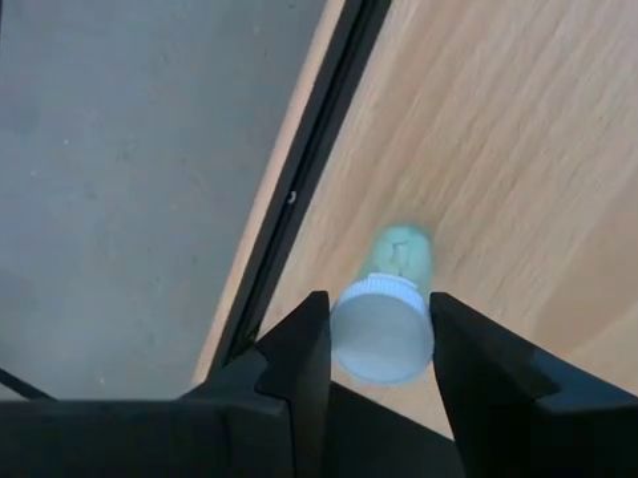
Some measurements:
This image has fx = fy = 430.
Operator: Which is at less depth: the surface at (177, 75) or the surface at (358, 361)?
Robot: The surface at (358, 361)
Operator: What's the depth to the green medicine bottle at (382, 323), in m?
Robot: 0.098 m
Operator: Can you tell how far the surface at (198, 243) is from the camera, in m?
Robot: 1.116 m
